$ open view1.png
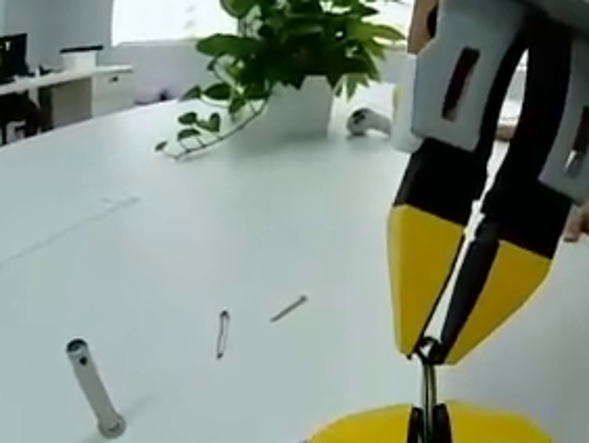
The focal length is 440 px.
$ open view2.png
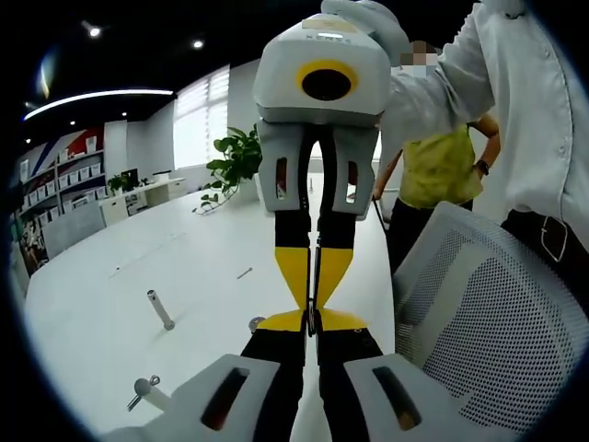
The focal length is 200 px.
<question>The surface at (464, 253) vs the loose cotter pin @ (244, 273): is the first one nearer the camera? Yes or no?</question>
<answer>yes</answer>
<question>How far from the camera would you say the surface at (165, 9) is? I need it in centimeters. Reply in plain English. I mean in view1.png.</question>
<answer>It's about 327.8 cm away.</answer>
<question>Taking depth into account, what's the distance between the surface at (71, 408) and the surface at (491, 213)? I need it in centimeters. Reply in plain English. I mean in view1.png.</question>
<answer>roughly 27.3 cm</answer>
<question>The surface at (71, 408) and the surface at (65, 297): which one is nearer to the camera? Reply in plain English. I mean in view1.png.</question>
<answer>The closer one is the surface at (71, 408).</answer>
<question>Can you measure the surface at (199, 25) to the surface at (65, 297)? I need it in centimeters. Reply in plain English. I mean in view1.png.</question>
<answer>~322.3 cm</answer>
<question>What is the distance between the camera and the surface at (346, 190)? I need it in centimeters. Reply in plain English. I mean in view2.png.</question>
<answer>11.8 cm, roughly.</answer>
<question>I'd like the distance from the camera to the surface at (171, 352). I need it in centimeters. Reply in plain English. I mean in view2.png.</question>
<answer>Maybe 15.5 cm.</answer>
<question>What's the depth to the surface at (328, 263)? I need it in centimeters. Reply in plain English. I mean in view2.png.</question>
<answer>Looks like 11.8 cm.</answer>
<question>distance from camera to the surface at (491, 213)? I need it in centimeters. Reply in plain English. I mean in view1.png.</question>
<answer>It's about 13.1 cm away.</answer>
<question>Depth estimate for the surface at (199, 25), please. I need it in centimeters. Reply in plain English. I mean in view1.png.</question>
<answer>313.3 cm from the camera.</answer>
